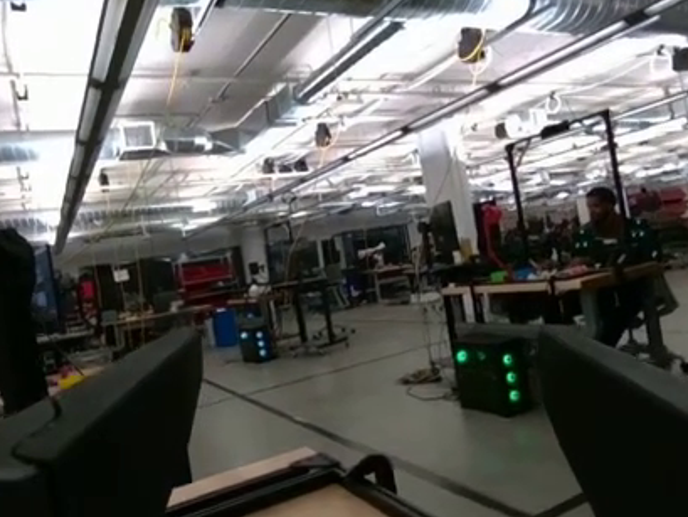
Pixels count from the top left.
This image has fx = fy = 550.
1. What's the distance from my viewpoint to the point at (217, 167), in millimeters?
About 5782 mm from the camera.
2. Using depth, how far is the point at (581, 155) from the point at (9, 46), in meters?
Close to 4.10 m.
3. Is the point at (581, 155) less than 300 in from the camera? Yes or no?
yes
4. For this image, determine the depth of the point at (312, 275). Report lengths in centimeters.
I'd say 603 cm.
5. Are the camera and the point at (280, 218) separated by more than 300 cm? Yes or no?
yes
